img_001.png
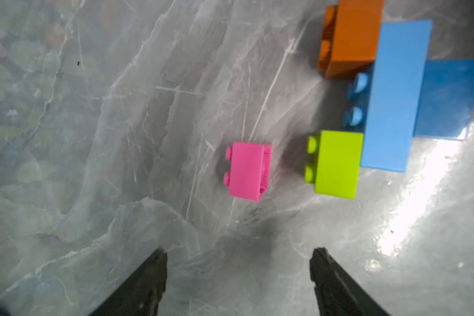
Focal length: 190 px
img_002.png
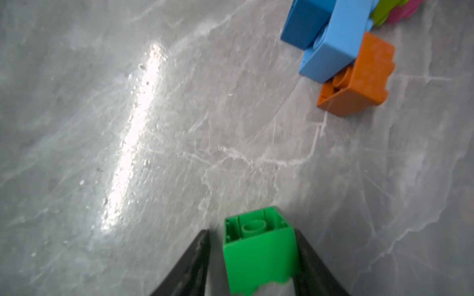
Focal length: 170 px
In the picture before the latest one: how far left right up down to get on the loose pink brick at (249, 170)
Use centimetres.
Right by 0.3 centimeters; up by 2.9 centimeters
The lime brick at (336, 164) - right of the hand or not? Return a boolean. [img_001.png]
True
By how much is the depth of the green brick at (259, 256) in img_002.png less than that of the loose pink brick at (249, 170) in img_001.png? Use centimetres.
4.5 centimeters
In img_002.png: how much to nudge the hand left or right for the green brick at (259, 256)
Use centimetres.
Right by 0.5 centimeters
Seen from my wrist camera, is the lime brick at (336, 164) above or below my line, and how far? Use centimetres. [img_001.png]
Up by 3.9 centimeters
